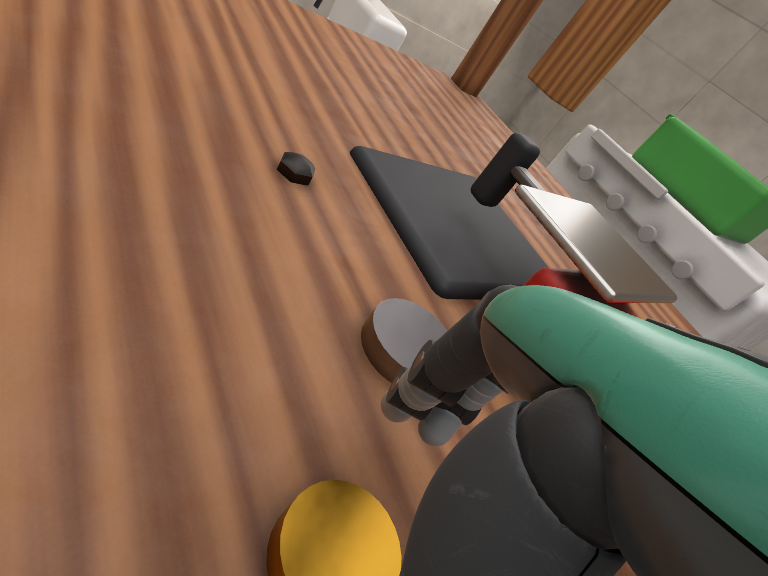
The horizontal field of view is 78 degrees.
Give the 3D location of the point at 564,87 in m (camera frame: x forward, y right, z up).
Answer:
(1.427, 0.544, 0.604)

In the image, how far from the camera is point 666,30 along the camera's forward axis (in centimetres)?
277.7

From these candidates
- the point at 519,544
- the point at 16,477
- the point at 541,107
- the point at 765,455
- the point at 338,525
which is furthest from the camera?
the point at 541,107

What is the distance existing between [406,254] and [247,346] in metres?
0.204

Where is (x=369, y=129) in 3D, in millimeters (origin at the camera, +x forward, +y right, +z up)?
(604, -18, 202)

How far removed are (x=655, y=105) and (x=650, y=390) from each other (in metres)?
3.336

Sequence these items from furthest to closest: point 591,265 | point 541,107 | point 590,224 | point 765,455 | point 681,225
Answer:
point 541,107
point 681,225
point 590,224
point 591,265
point 765,455

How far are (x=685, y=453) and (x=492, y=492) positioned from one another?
35 millimetres

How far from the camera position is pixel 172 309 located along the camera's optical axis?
26.9cm

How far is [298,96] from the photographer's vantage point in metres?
0.560

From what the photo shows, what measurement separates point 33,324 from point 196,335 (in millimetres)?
74

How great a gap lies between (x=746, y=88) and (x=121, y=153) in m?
3.131

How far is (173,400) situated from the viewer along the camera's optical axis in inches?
9.18

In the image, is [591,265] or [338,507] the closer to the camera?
[338,507]

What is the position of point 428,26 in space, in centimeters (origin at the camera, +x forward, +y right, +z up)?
(271.0, 25.4, 149.6)

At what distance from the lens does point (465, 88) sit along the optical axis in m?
1.025

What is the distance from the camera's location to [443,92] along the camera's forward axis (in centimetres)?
93.4

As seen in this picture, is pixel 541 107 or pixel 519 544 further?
pixel 541 107

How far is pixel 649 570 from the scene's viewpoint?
0.071 meters

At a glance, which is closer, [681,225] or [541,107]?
[681,225]

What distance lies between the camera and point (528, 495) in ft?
0.284

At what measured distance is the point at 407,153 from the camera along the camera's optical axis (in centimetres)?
61.6

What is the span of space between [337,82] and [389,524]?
593mm
